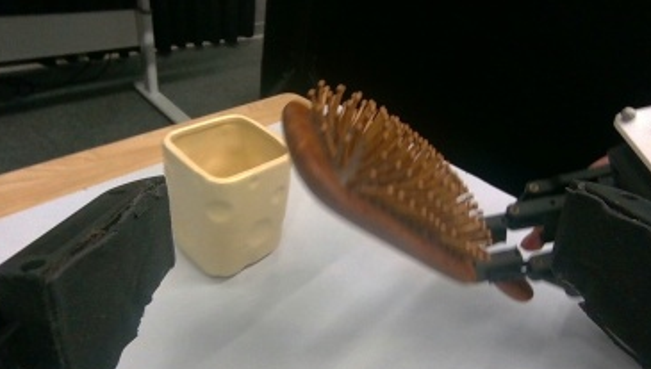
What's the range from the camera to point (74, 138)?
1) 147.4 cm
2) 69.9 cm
1)

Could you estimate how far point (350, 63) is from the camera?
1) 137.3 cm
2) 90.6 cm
1)

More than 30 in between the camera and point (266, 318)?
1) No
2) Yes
1)

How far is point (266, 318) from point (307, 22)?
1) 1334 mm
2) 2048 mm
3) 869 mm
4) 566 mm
1)

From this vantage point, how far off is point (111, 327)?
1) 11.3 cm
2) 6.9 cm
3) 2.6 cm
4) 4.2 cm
2)

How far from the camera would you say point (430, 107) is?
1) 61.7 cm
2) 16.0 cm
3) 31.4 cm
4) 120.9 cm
4)

